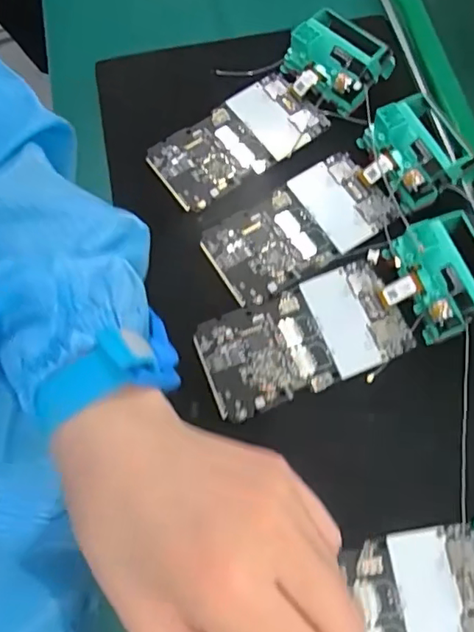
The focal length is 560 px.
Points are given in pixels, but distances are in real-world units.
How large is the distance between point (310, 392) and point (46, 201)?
192mm

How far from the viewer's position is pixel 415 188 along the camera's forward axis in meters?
0.36

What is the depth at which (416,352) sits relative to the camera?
35.8 cm

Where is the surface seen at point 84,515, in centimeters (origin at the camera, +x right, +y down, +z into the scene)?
(-6.0, 7.7, 23.3)

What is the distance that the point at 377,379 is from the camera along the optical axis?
0.36 meters

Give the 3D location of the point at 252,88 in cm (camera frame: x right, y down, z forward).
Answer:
(1.2, -18.3, 42.4)

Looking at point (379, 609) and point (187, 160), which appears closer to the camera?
point (379, 609)

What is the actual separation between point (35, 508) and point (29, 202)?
18.9 cm

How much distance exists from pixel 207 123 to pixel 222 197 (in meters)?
0.06

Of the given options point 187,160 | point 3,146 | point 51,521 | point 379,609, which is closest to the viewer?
point 3,146

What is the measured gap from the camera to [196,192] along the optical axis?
40.0 centimetres

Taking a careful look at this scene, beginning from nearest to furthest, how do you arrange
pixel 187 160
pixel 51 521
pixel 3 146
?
pixel 3 146 → pixel 51 521 → pixel 187 160

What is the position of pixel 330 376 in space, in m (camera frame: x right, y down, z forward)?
(0.059, 0.035, 0.355)

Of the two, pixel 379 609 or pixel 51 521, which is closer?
pixel 379 609

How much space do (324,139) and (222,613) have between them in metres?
0.32

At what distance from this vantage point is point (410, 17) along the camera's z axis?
0.50 metres

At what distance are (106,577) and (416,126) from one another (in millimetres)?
327

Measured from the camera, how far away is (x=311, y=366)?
1.173ft

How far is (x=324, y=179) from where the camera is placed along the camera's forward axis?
0.40 m

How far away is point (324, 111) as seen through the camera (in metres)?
0.41

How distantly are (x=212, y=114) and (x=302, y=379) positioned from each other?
0.692ft

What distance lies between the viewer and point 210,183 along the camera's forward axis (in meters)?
0.40
